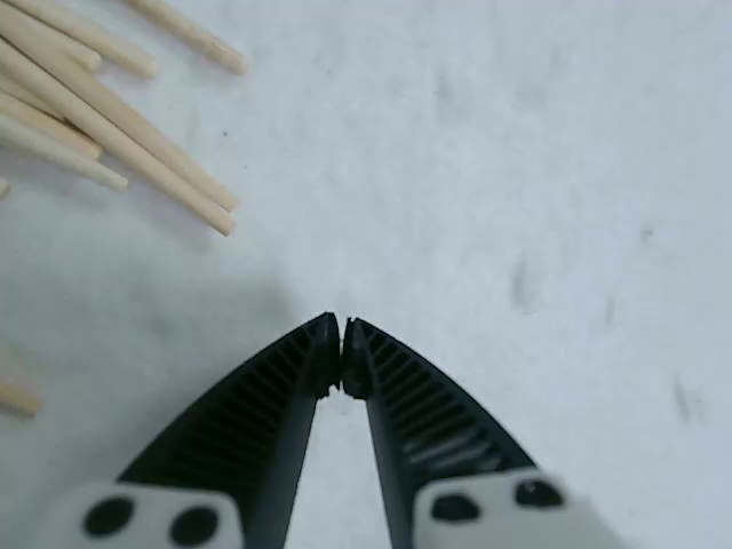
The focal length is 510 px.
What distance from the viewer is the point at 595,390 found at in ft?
0.669

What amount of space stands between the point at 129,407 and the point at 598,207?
184 millimetres

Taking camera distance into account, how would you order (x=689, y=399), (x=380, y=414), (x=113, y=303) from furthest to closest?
(x=689, y=399)
(x=113, y=303)
(x=380, y=414)

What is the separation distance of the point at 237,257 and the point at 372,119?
67mm

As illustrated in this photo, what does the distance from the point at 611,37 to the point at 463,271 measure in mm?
121

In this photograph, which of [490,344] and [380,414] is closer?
[380,414]

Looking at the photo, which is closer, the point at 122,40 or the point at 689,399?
the point at 122,40

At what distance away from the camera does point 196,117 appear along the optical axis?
16.0 centimetres

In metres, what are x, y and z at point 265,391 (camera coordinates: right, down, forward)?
(-0.023, 0.025, 0.109)

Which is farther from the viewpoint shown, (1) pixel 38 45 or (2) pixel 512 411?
(2) pixel 512 411

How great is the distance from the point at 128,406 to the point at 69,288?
0.037 meters

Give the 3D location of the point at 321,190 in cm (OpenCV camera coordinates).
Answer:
(-1.8, -2.8, 17.2)

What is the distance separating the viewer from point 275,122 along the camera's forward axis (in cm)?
16.8

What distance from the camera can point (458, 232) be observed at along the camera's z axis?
188 mm

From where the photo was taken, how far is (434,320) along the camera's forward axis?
18.1 cm

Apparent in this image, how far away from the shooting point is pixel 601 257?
20.9 centimetres

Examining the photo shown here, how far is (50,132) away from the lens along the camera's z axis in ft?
0.455

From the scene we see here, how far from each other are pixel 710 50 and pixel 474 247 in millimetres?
157

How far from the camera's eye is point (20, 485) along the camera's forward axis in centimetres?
13.6

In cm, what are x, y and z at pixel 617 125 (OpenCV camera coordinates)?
(9.9, -6.2, 21.4)

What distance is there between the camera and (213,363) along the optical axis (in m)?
0.156

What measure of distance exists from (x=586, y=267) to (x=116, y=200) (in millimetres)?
170

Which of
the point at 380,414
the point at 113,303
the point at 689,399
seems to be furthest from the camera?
the point at 689,399
